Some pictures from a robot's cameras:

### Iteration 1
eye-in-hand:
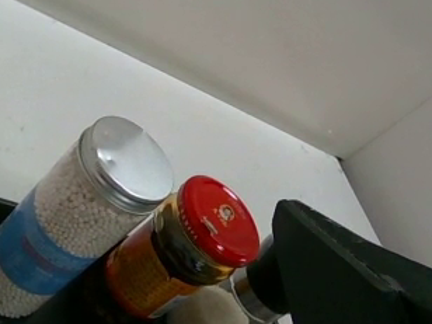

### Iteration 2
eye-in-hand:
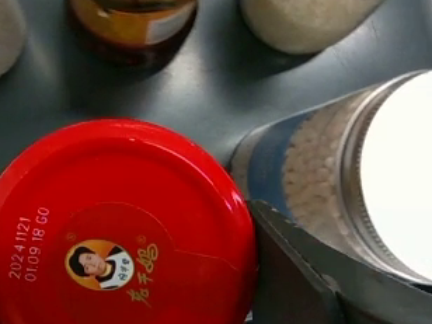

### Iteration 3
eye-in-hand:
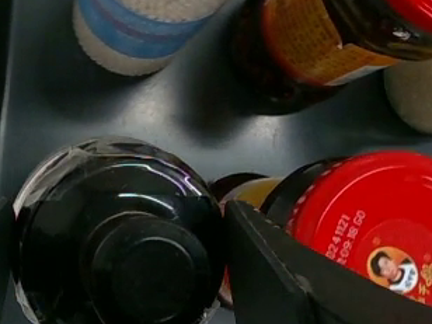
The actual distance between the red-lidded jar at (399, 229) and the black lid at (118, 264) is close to eight centimetres.
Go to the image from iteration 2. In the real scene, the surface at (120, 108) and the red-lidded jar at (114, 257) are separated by seventeen centimetres, point to point.
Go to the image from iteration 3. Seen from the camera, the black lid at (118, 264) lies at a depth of eleven centimetres.
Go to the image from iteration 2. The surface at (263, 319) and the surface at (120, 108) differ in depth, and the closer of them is the surface at (263, 319).
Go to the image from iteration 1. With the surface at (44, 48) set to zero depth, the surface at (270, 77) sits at twenty-seven centimetres.
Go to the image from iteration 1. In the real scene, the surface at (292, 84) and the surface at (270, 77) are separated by four centimetres, point to point.
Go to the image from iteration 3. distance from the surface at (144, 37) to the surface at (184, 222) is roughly ten centimetres
